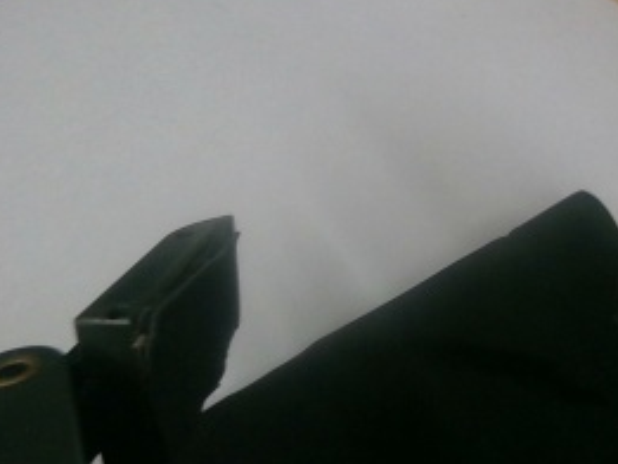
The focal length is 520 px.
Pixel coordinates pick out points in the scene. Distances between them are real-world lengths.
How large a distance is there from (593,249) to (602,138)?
5.1cm

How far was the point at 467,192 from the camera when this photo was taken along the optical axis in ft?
0.538

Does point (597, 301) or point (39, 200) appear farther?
point (39, 200)

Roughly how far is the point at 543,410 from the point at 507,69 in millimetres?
130

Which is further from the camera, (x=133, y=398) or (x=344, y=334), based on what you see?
(x=344, y=334)

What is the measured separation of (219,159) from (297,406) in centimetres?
9.2

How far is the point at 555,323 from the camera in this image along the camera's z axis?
0.133 metres

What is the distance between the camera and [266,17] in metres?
0.226

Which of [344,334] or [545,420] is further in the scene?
[344,334]

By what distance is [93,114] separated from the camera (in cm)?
20.7

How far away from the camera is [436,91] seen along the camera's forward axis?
0.624ft

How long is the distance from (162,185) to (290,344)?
75mm

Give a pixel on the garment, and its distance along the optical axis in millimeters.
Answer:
[443,372], 132 millimeters

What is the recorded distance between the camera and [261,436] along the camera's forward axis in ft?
0.434

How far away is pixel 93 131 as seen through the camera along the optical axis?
20.2 centimetres

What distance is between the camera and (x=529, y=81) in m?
0.187

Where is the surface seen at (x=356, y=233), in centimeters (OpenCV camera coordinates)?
(1.5, 0.0, 16.2)

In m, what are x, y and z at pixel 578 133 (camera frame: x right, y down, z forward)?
(0.096, -0.035, 0.171)
